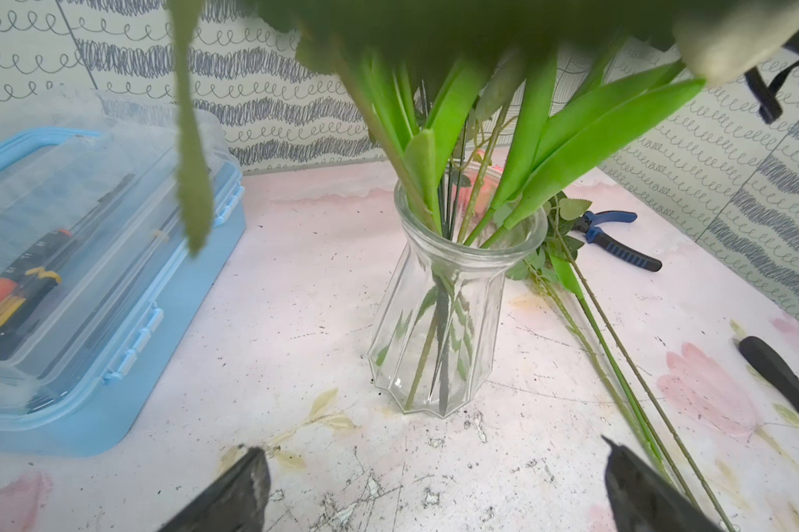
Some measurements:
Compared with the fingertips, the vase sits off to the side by 0.4 centimeters left.
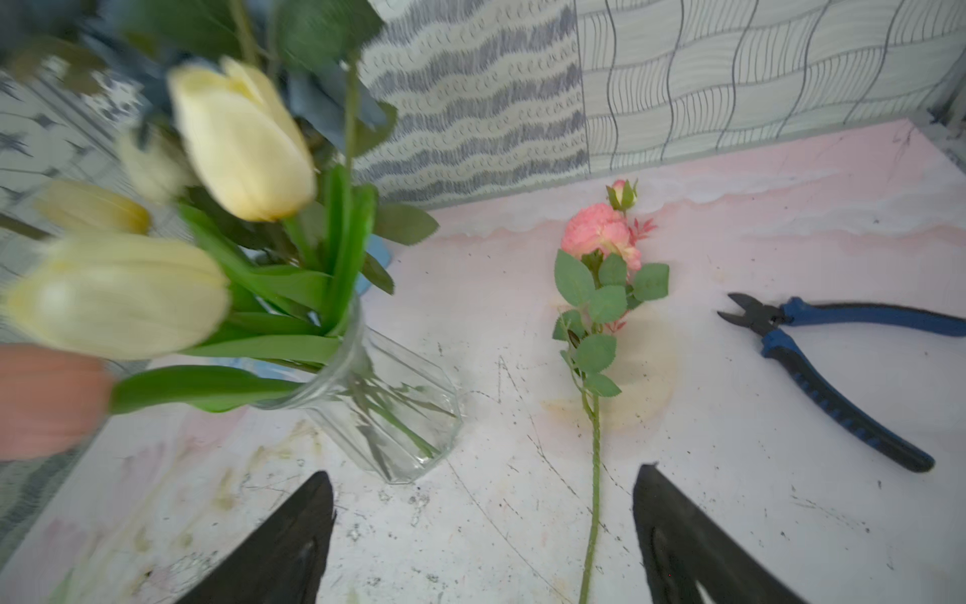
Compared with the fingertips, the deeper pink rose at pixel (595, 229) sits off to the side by 11.1 centimeters right.
